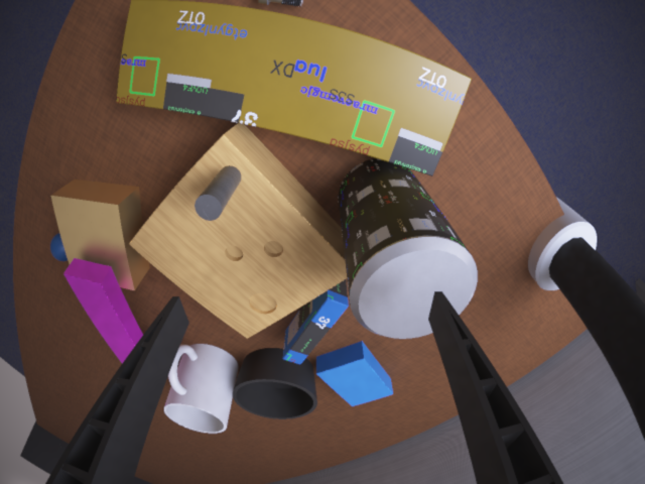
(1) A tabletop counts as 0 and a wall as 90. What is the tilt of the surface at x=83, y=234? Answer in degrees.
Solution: 0
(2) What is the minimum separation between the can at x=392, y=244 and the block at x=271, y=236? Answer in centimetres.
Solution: 1
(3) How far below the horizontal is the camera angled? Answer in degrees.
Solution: 58
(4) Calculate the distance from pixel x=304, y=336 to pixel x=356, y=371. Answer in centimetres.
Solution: 10
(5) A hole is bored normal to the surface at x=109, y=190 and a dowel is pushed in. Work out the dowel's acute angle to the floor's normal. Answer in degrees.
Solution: 90
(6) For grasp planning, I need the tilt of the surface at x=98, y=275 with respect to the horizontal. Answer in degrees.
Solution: 80
